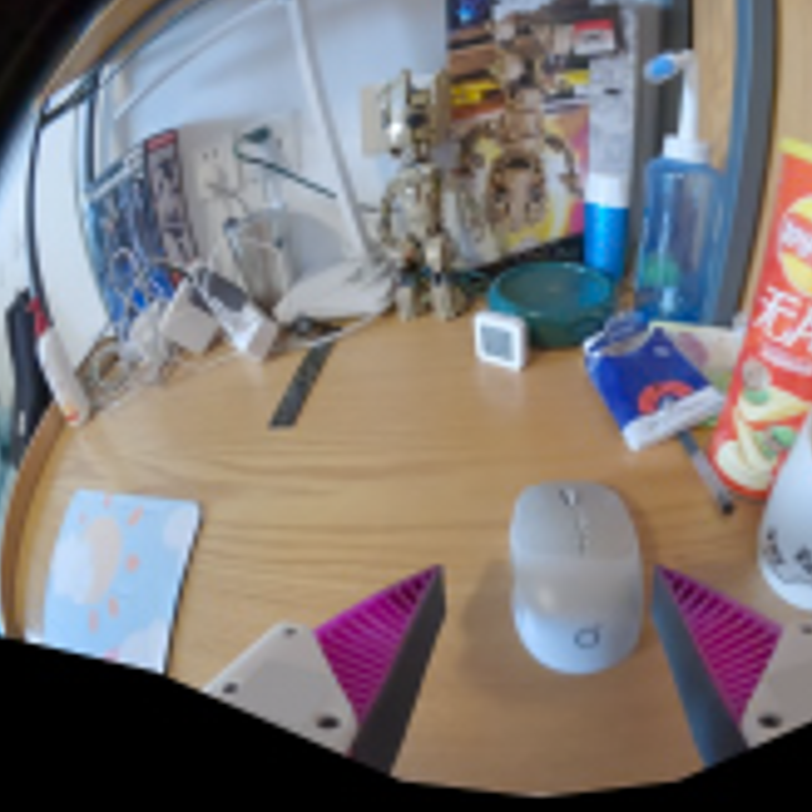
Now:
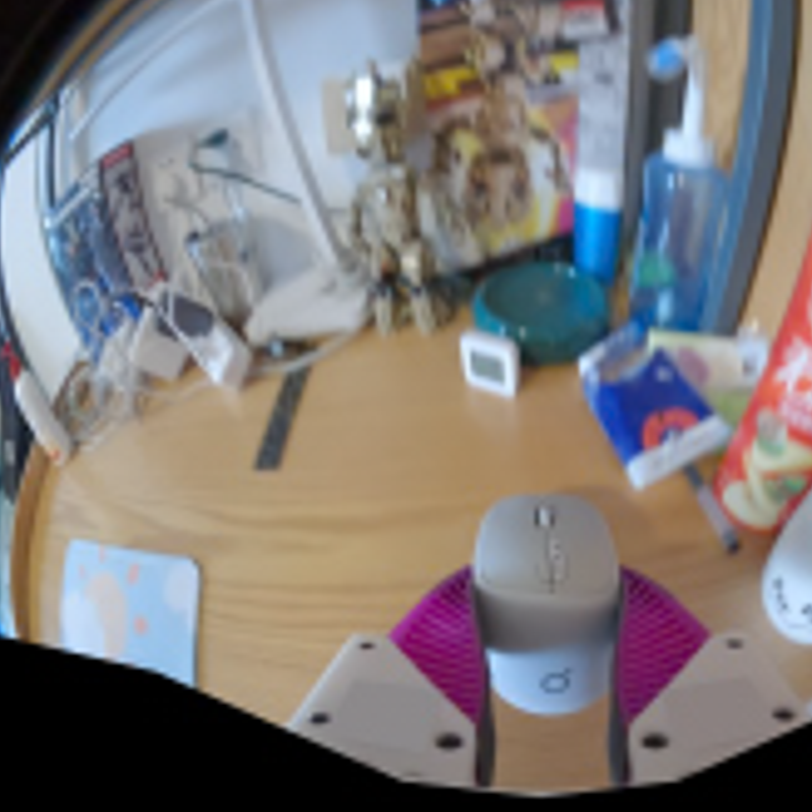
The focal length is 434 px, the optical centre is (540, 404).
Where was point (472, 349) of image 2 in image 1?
[483, 323]
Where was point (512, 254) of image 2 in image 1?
[527, 253]
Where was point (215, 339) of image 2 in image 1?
[245, 314]
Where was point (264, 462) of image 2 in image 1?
[279, 421]
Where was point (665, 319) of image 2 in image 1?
[669, 311]
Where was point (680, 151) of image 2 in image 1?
[677, 150]
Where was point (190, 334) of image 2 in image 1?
[222, 303]
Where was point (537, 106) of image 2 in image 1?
[552, 117]
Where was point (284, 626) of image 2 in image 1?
[277, 561]
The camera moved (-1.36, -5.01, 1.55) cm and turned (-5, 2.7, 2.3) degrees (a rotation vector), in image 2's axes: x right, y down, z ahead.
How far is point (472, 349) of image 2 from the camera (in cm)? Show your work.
Match in image 1: (483, 323)
Lens distortion: small
With the camera's turn undone = (483, 323) rotated by (5, -2.7, -2.3) degrees = (457, 285)
Disparity in y = 285 - 349 = -64 px
Pixels from centre = 285 - 404 = -119 px
Depth = (focal length * move down - pixels from centre * move ahead) / disparity = (434 * (-5.01) - (-119) * 1.55) / (-64) = (-2174.34 - (-184.45)) / (-64) = -1989.89 / (-64) = 31.1 cm
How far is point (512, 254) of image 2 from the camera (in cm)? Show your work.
Match in image 1: (527, 253)
Lens distortion: small
With the camera's turn undone = (527, 253) rotated by (5, -2.7, -2.3) degrees = (499, 210)
Disparity in y = 210 - 254 = -44 px
Pixels from centre = 210 - 404 = -194 px
Depth = (focal length * move down - pixels from centre * move ahead) / disparity = (434 * (-5.01) - (-194) * 1.55) / (-44) = (-2174.34 - (-300.7)) / (-44) = -1873.64 / (-44) = 42.6 cm
